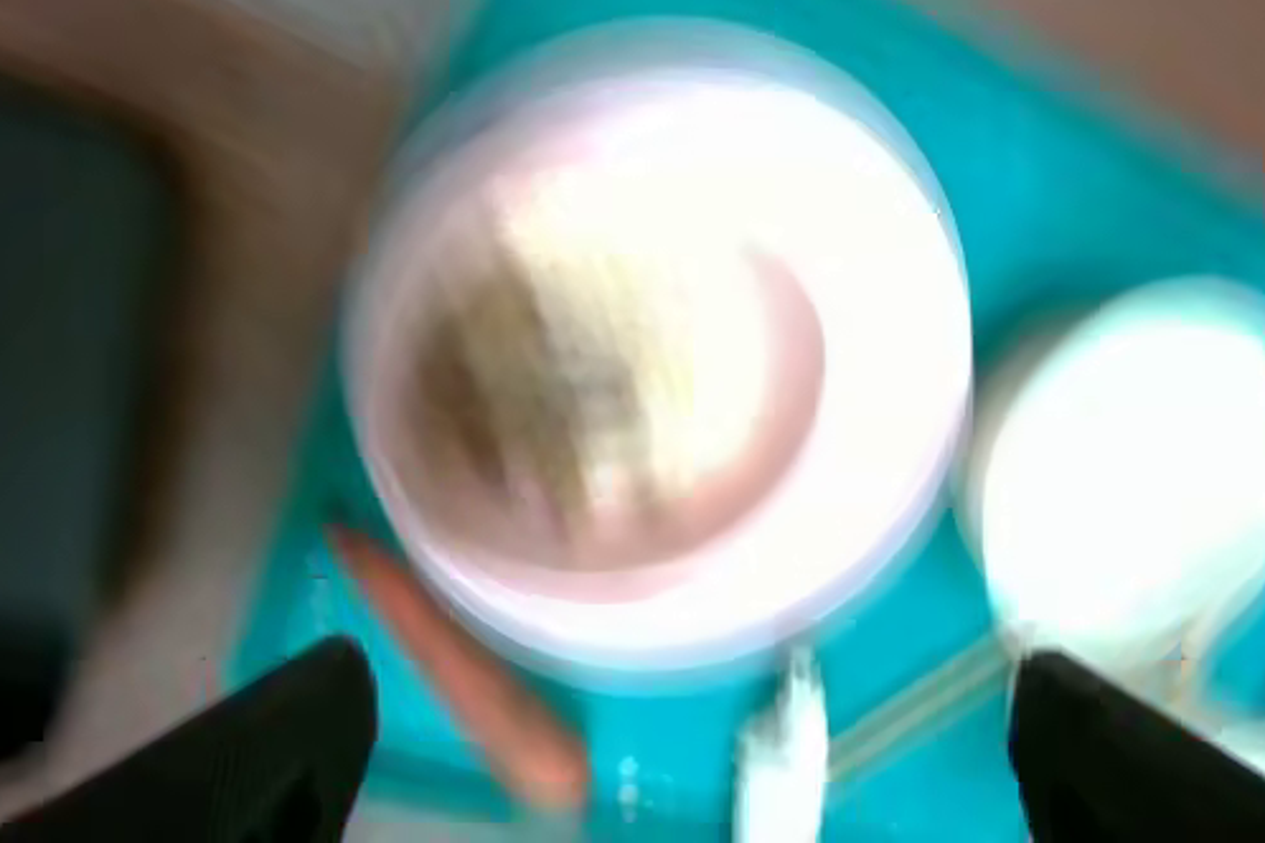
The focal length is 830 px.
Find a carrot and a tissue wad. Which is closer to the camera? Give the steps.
Carrot: pixel (453, 689), depth: about 25.8 cm
Tissue wad: pixel (786, 742), depth: about 28.7 cm
Comparison: 25.8 < 28.7
Answer: carrot
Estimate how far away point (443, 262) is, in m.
0.231
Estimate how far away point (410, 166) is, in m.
0.234
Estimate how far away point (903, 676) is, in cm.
31.9
